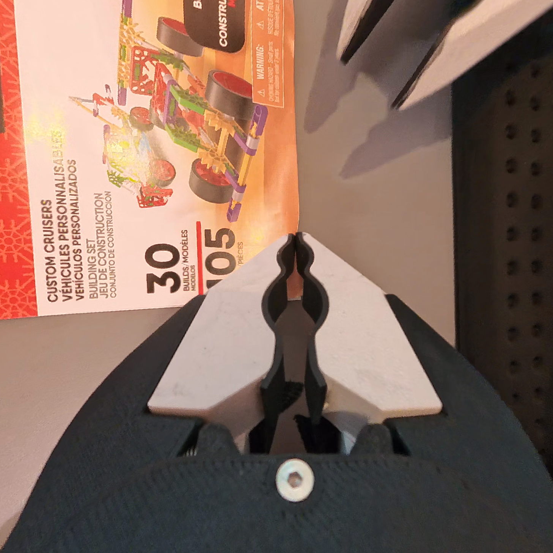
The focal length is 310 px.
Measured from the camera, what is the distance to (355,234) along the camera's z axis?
0.571 feet

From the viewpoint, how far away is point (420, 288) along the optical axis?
18.9 cm

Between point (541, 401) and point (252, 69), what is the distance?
0.272m

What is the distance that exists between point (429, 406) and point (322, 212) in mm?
123

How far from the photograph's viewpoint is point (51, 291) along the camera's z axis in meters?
0.133

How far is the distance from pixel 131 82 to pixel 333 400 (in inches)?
6.03

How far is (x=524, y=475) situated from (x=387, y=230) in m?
0.146

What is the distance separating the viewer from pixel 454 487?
0.155 ft

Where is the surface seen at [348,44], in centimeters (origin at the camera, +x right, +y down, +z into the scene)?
(2.8, -8.9, 11.2)

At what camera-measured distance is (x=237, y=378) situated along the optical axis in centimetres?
7.1

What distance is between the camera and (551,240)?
19.5 cm

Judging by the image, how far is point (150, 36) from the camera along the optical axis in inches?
5.43

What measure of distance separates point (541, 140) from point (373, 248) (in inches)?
5.51

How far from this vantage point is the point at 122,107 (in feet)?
0.450

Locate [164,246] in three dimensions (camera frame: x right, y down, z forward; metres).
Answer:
(-0.051, -0.014, 0.144)

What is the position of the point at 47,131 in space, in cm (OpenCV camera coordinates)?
(-9.2, -5.9, 13.0)

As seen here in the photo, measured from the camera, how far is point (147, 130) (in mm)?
140

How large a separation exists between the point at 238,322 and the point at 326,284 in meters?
0.031
